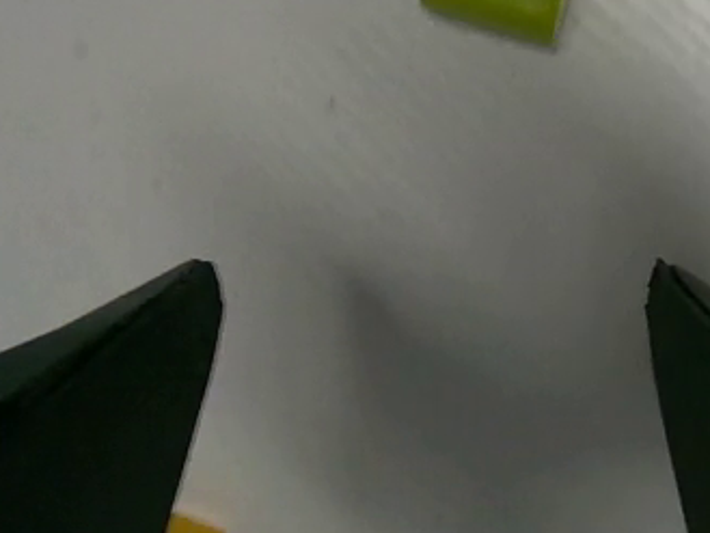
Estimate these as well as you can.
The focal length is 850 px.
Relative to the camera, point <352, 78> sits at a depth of 8.1 in.
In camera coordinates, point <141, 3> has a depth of 8.6 in.
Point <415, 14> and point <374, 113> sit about 1.0 in from each other.
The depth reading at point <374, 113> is 8.1 in.
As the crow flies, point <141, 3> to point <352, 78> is 2.3 in.
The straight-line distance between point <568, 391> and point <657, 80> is 3.1 in.
